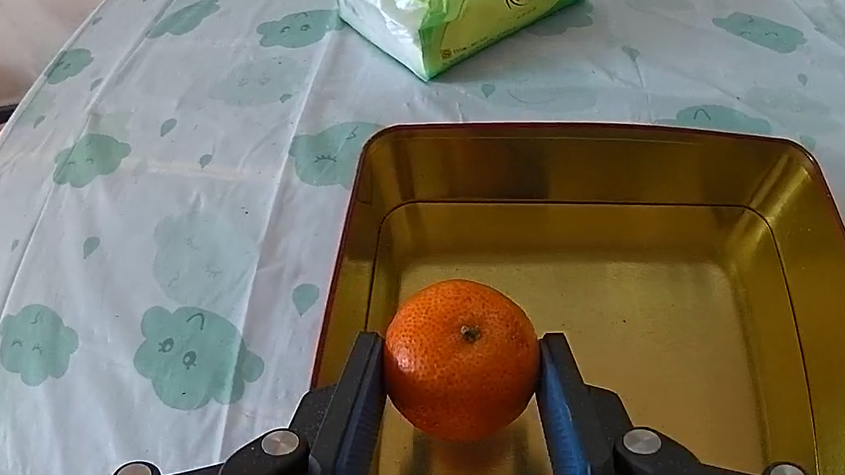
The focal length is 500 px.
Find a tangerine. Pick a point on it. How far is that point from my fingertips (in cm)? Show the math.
Where the fingertips would meet: pixel (461, 349), depth ~ 13.1 cm
Tangerine: pixel (458, 343), depth ~ 10.4 cm
Ahead = object depth - fingertip depth = 10.4 - 13.1 = -2.7 cm
Right of the fingertips ~ 0.0 cm
Down from the fingertips ~ -0.8 cm
Straight-line distance = sqrt(ahead**2 + right**2 + down**2) = sqrt((-2.7)**2 + 0.0**2 + (-0.8)**2) = 2.8 cm
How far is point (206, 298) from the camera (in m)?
0.20
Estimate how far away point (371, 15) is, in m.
0.26
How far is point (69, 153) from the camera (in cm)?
25.5
